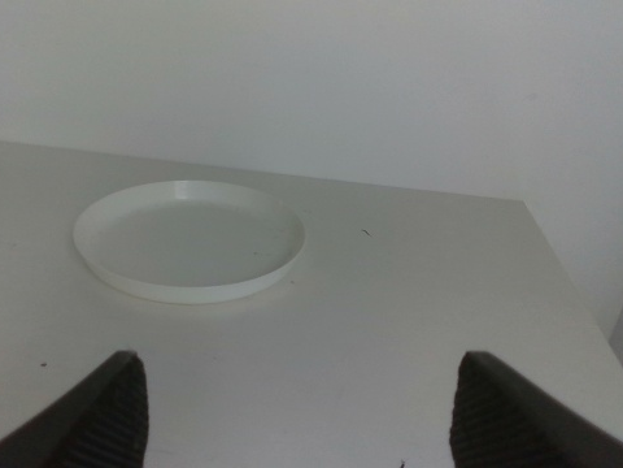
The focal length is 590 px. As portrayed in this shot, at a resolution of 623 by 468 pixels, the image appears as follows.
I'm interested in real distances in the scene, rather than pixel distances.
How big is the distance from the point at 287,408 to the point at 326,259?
0.18 meters

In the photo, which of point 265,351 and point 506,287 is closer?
point 265,351

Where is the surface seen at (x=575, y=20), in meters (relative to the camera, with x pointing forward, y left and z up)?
(0.567, -0.246, 0.199)

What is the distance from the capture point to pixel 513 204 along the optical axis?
649mm

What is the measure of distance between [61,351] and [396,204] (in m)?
0.37

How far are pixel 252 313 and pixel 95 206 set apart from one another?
0.596 feet

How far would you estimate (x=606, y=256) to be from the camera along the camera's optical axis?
68.7 cm

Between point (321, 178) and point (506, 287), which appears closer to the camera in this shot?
point (506, 287)

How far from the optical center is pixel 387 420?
1.127 feet

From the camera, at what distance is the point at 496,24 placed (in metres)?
0.57

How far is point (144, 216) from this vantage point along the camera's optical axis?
1.699ft

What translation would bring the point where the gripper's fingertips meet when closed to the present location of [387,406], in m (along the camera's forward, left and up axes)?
(0.235, -0.046, -0.071)

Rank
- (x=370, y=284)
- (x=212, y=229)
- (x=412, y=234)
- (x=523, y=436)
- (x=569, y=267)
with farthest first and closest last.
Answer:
(x=569, y=267) → (x=412, y=234) → (x=212, y=229) → (x=370, y=284) → (x=523, y=436)

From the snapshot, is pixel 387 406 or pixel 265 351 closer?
pixel 387 406

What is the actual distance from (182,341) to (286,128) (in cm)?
31.5

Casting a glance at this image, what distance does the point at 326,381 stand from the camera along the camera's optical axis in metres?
0.37

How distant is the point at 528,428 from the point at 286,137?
56.4cm

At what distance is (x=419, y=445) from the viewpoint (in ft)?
1.09

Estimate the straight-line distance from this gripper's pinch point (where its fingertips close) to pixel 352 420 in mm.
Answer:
235

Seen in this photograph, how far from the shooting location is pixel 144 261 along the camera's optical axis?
1.493 ft

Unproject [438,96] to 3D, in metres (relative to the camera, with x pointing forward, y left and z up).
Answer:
(0.608, -0.128, 0.139)

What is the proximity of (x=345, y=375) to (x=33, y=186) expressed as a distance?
1.207ft

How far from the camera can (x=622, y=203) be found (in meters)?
0.65

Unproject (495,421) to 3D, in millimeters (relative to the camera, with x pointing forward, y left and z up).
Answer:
(102, -31, -32)

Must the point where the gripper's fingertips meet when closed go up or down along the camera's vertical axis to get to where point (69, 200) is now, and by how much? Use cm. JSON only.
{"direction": "up", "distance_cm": 6.2}

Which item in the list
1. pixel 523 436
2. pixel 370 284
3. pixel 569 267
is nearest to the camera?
pixel 523 436

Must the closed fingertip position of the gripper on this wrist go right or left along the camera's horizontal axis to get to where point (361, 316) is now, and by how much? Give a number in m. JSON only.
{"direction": "right", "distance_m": 0.037}
